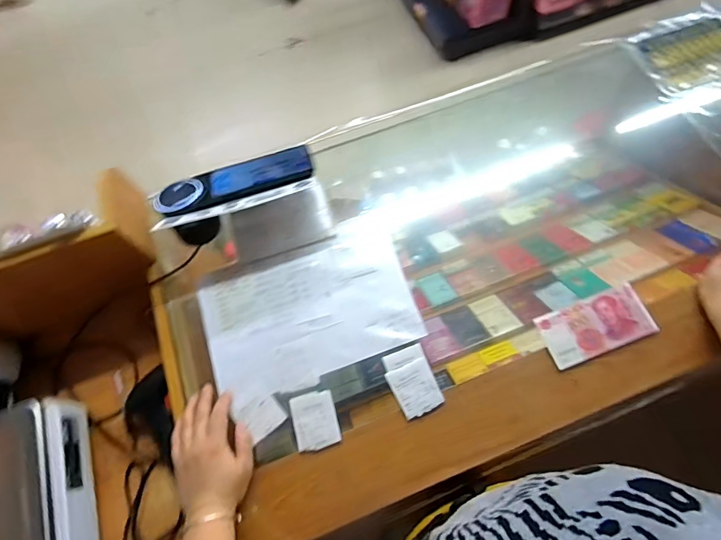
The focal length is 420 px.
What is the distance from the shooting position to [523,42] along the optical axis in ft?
6.622

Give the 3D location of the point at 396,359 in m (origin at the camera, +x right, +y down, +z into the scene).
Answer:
(0.051, 0.124, 0.583)

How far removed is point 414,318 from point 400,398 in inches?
4.39

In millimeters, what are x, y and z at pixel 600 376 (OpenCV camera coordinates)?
(330, 146, 554)

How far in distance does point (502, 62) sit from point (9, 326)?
6.192 feet

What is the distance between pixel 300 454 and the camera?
21.81 inches

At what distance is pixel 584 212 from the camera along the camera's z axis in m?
0.874

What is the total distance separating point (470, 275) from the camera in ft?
2.637

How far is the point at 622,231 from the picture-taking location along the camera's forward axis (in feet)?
2.632

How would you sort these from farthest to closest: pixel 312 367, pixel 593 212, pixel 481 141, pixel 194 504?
pixel 481 141, pixel 593 212, pixel 312 367, pixel 194 504

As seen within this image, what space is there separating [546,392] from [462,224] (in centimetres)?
44.4

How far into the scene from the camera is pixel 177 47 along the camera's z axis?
240.7 centimetres

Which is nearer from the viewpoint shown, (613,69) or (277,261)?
(277,261)

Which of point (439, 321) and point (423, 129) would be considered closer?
point (439, 321)

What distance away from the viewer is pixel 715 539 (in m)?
0.224

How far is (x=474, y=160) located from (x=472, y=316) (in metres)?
0.646

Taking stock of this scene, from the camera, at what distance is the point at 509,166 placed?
118.7 cm

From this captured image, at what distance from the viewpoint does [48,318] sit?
0.751m

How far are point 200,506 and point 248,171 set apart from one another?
1.535 ft

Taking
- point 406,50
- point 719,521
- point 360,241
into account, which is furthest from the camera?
point 406,50

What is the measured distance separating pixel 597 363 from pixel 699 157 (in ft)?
1.498

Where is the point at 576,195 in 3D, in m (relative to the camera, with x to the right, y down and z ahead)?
(0.470, -0.161, 0.884)

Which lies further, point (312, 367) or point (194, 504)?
point (312, 367)
